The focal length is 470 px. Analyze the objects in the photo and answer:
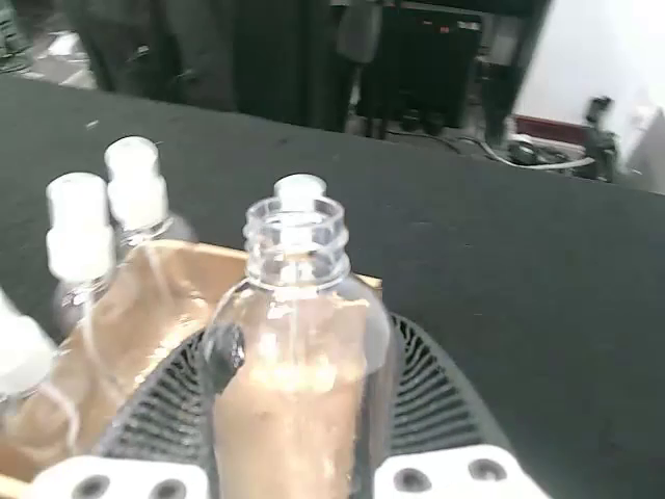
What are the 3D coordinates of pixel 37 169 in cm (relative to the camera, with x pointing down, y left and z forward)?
(-6.2, 24.6, 40.2)

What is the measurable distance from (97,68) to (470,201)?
1.951 ft

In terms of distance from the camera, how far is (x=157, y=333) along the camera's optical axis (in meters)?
0.281

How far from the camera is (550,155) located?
5.382 feet

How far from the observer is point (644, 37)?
4.770 feet

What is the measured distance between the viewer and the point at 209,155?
0.420 metres

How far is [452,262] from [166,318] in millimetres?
197

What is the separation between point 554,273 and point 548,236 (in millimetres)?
36

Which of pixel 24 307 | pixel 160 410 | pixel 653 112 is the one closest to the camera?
pixel 160 410

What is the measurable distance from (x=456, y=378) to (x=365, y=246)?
253 mm

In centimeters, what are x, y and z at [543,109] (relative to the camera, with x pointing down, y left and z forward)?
(-51.2, -83.0, 181.7)

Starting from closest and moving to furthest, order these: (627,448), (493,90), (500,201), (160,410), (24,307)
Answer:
1. (160,410)
2. (627,448)
3. (24,307)
4. (500,201)
5. (493,90)

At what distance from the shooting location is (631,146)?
1492mm

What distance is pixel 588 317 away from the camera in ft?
1.016

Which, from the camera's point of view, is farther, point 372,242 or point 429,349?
point 372,242

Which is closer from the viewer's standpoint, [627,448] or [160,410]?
[160,410]

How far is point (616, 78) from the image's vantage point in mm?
1589

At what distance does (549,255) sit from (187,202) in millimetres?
278

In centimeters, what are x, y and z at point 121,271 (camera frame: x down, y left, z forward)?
(1.3, 9.7, 22.3)

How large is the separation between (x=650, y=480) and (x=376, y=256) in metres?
0.202

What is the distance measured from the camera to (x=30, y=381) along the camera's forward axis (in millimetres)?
160

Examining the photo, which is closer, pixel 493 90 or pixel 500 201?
pixel 500 201

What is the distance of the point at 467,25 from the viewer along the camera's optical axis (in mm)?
1546
